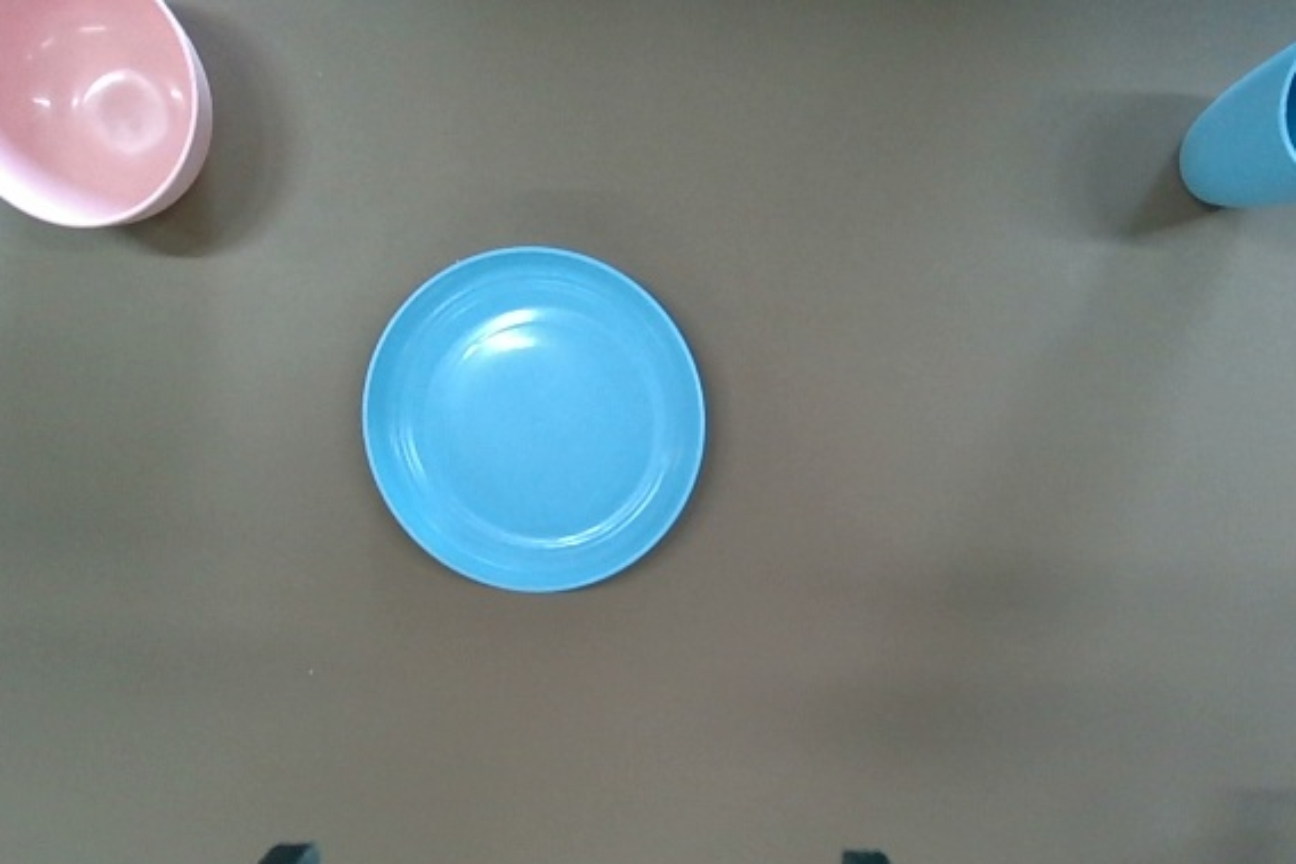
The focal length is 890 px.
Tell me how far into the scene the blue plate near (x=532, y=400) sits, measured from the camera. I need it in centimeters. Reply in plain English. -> The camera is separated from the blue plate near (x=532, y=400) by 52.5 centimeters.
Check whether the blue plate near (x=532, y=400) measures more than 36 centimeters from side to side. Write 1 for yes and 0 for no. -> 0
